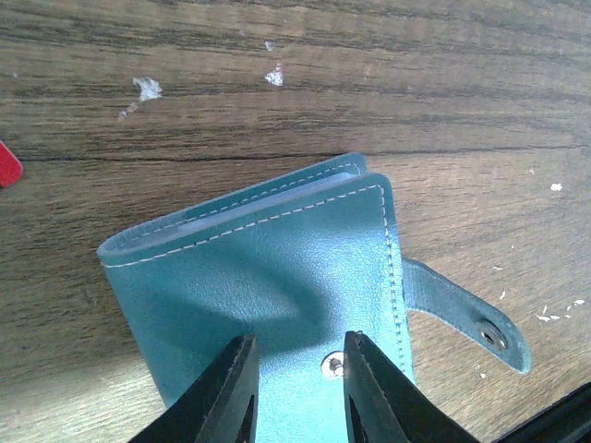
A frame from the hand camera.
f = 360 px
- the small metal snap located at column 331, row 366 offset above or below gripper aim (wrist camera): 0.3 inches down
- the small metal snap located at column 331, row 366 offset left or right: 0.3 inches right
- the small metal snap located at column 331, row 366 depth estimate: 4.0 inches
